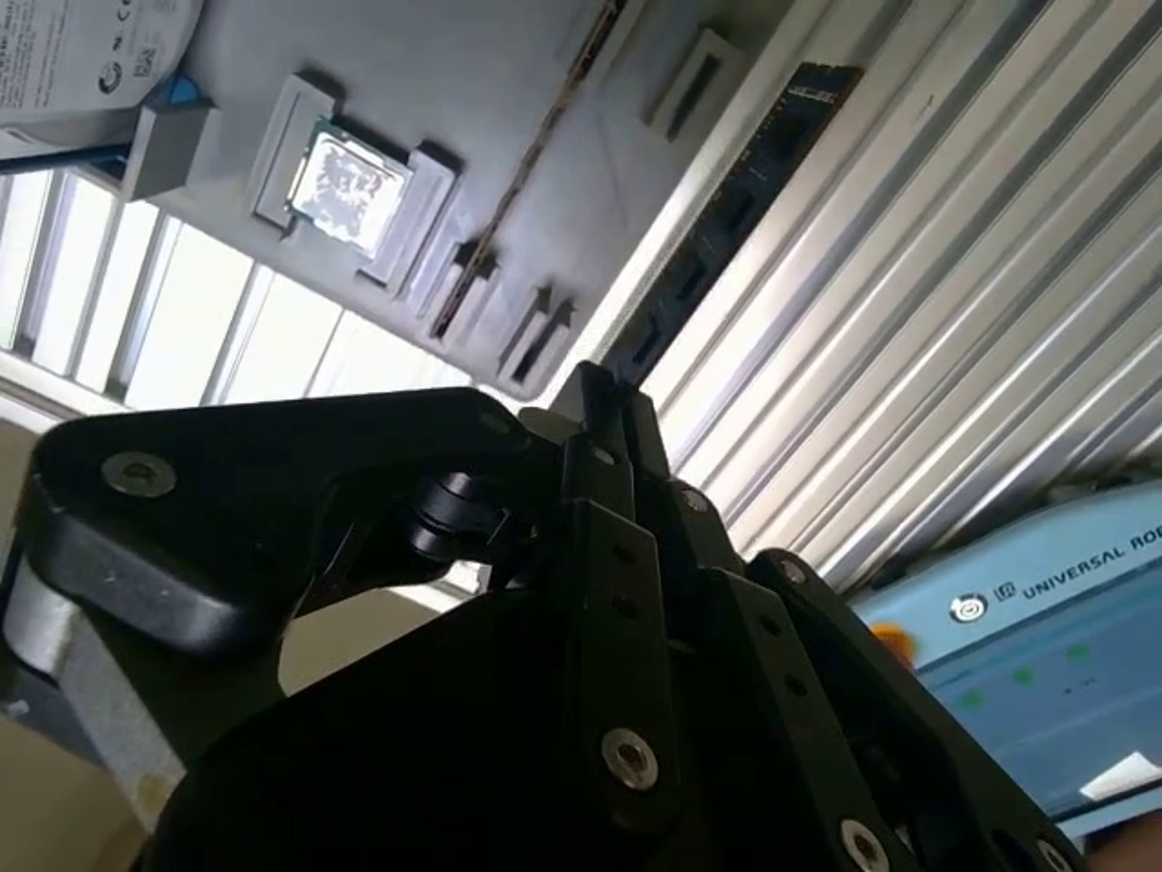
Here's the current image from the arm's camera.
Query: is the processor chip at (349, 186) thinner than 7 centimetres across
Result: yes
